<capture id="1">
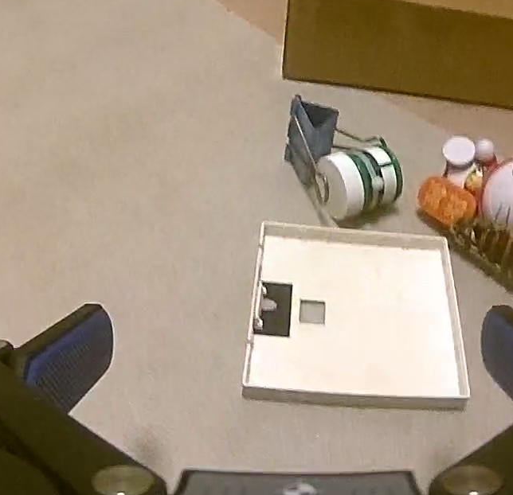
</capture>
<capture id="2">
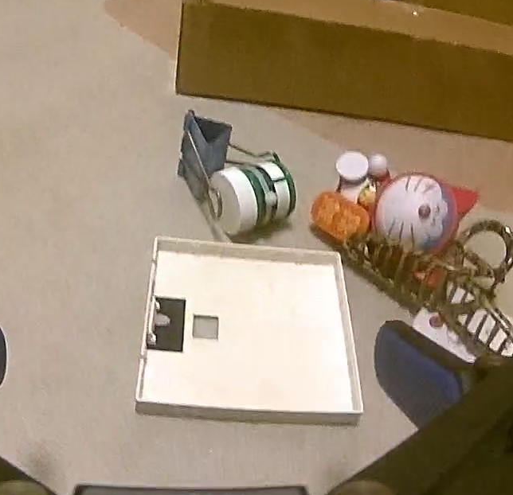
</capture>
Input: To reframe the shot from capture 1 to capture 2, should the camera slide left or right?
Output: right
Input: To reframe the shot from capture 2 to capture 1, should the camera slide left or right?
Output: left
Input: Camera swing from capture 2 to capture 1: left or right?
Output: left
